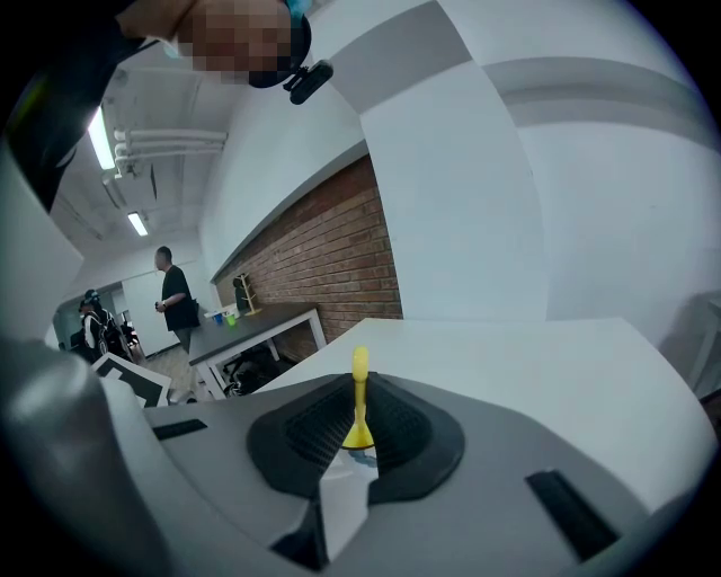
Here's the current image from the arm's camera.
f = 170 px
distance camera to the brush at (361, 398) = 10.4 cm
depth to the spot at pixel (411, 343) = 40.2 cm
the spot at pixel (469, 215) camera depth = 35.4 cm
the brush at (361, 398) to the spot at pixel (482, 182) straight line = 47.8 cm
